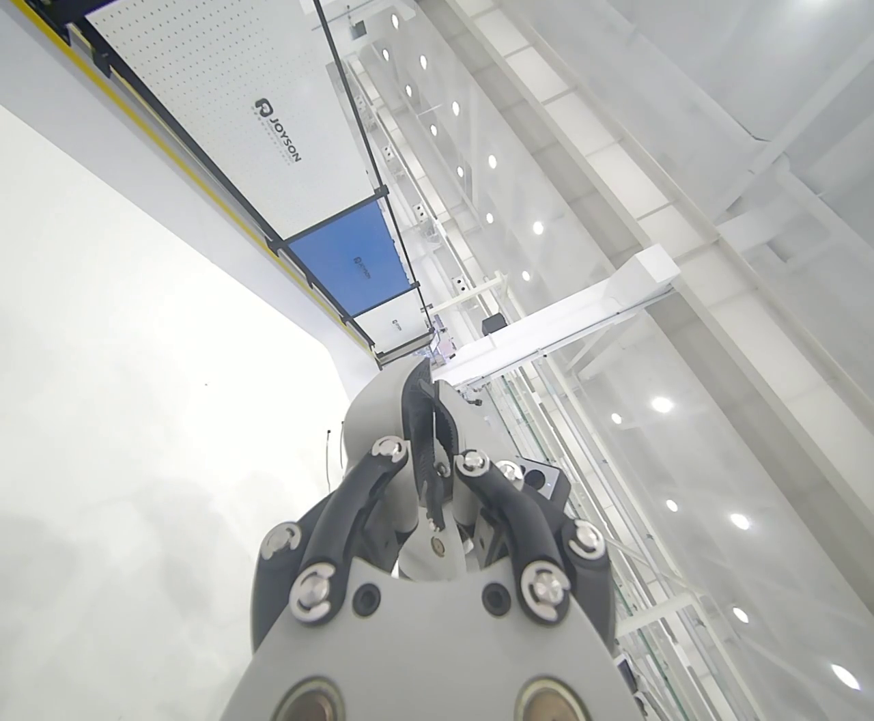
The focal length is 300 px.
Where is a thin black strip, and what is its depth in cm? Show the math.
Pixel: (380, 191)
Edges: (270, 248), (387, 190)
Size in pixels = sqrt((387 - 270)^2 + (248 - 190)^2) = 131 px
Actual size: about 83.8 cm
Distance from the camera = focal length * actual size / size in pixels = 300 * 83.8 / 131 = 191.9 cm
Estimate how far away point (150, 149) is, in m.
1.282
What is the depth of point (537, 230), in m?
4.099
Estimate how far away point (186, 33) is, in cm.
117.4
